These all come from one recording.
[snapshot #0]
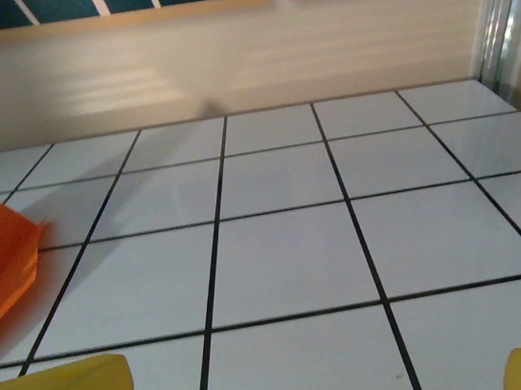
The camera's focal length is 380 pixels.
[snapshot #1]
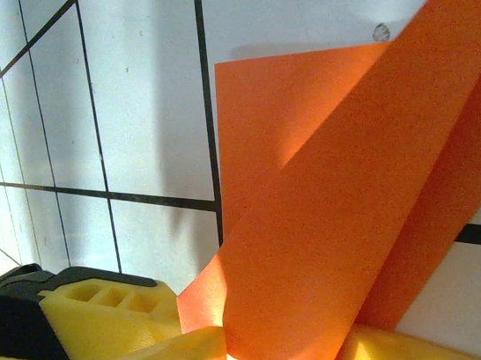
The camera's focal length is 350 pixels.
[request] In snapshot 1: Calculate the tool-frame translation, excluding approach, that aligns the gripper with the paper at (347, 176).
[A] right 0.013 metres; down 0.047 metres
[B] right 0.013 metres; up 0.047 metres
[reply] [B] right 0.013 metres; up 0.047 metres
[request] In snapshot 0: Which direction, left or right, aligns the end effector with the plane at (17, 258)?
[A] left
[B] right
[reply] [A] left
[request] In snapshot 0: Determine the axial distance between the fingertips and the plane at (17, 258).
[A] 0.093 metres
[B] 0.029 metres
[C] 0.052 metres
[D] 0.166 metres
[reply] [D] 0.166 metres
